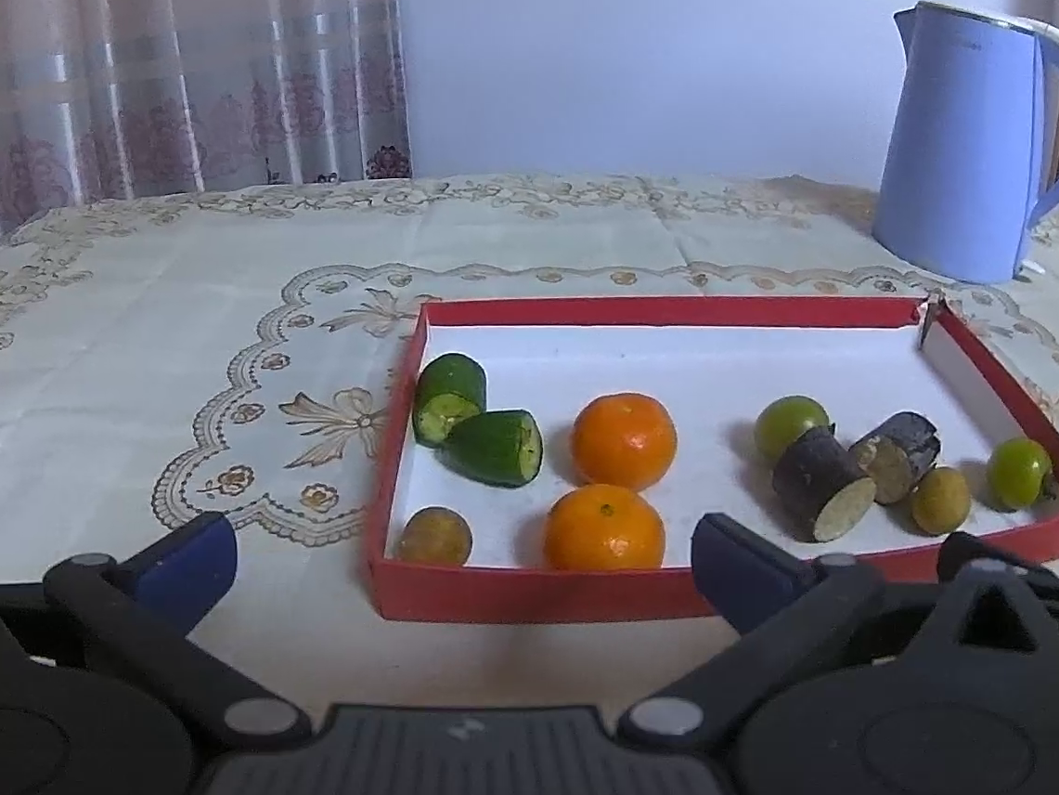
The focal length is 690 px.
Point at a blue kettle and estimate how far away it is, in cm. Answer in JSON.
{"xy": [961, 203], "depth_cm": 45.7}
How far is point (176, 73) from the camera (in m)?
0.905
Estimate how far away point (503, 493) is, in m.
0.289
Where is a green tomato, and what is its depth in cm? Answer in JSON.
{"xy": [786, 417], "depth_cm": 28.0}
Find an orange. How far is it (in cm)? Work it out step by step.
Location: (600, 526)
Endpoints: (545, 527), (663, 527)
Size in pixels = 663 - 545 = 118 px
True size: about 4.1 cm
Distance = focal length * true size / size in pixels = 690 * 4.1 / 118 = 24.0 cm
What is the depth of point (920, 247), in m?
0.494
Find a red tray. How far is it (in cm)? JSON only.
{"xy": [714, 358], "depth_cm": 37.1}
